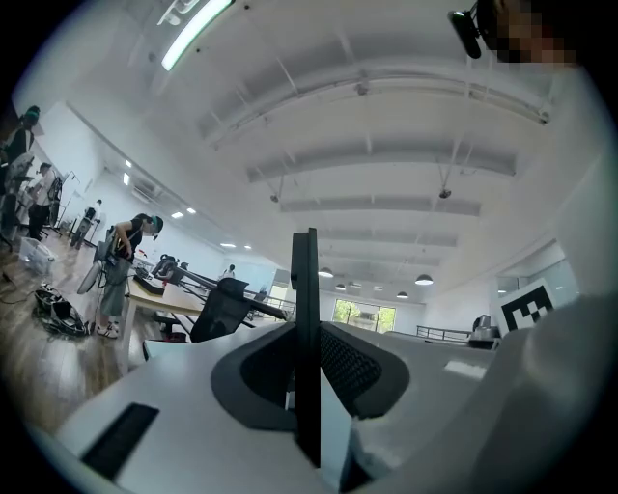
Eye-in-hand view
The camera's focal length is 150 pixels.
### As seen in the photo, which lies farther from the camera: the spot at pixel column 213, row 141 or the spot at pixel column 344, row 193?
spot at pixel column 344, row 193

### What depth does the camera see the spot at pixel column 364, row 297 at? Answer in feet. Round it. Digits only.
21

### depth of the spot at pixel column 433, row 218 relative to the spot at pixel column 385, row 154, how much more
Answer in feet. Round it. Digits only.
3

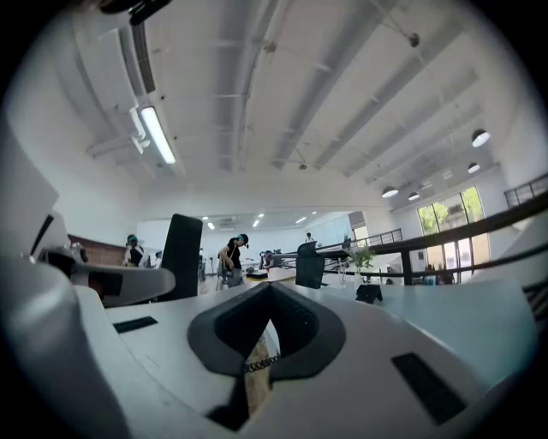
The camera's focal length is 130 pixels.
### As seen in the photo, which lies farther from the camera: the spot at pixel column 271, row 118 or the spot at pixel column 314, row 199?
spot at pixel column 314, row 199

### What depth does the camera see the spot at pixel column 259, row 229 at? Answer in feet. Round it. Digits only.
17

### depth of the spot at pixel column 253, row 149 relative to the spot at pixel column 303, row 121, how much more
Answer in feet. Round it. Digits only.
2

